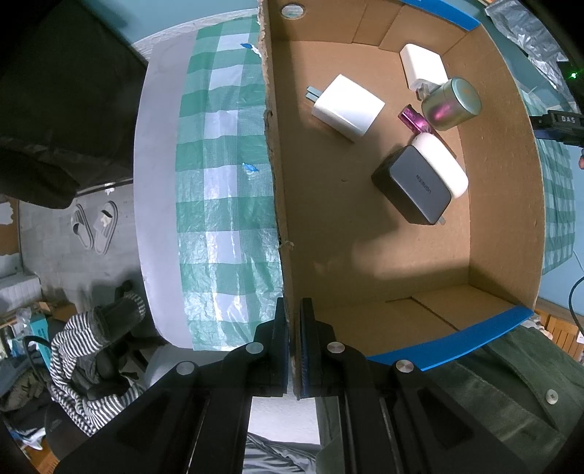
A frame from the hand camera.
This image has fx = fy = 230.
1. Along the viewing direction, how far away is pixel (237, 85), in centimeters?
Estimated at 17.9 cm.
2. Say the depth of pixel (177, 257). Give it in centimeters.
Maybe 19.9 cm.
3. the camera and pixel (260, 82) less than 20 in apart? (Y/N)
Y
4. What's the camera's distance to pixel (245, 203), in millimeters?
About 194 mm from the camera.
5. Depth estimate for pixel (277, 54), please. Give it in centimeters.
I'd estimate 17.4 cm.
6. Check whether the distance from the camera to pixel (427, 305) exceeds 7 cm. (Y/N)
Y
